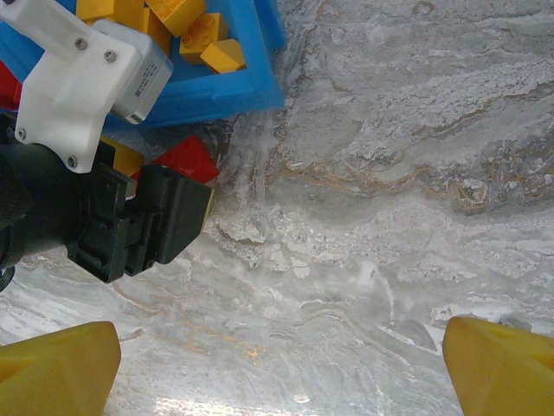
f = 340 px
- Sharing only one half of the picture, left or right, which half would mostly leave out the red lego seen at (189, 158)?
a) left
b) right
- b
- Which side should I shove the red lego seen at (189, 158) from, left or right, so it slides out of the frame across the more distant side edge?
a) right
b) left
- b
